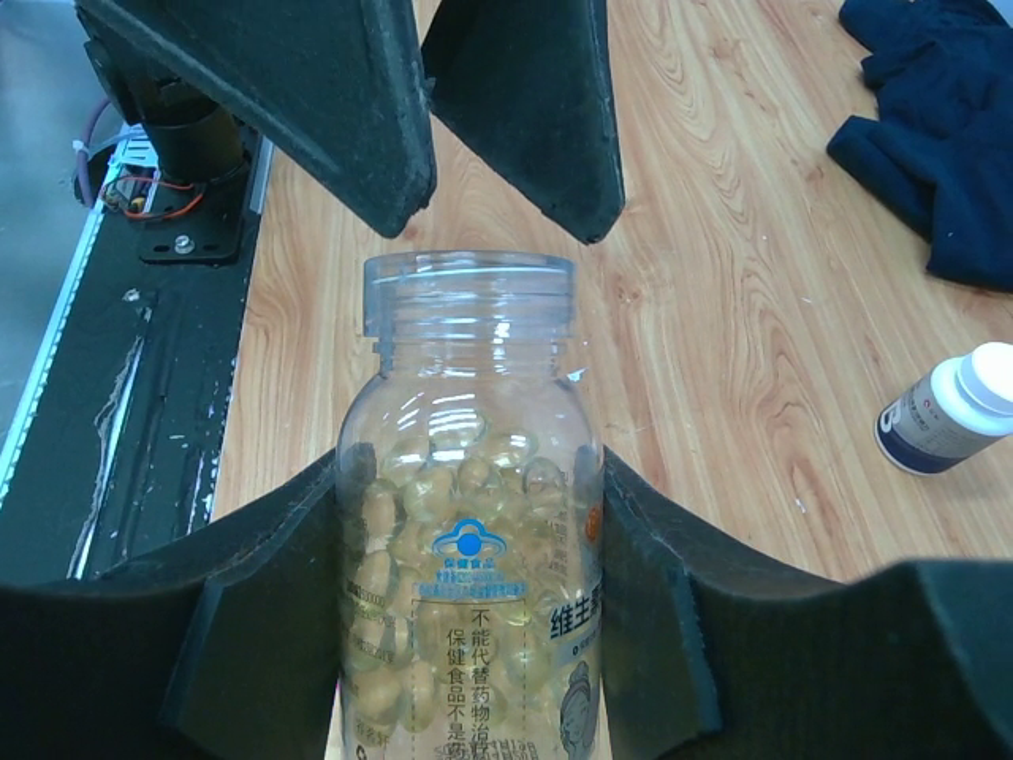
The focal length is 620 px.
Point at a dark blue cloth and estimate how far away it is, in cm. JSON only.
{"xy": [934, 159], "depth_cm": 49.4}
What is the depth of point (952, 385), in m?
0.340
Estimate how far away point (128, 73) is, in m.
0.372
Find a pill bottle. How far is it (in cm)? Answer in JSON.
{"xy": [469, 450], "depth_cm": 9.4}
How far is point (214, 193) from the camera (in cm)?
47.5
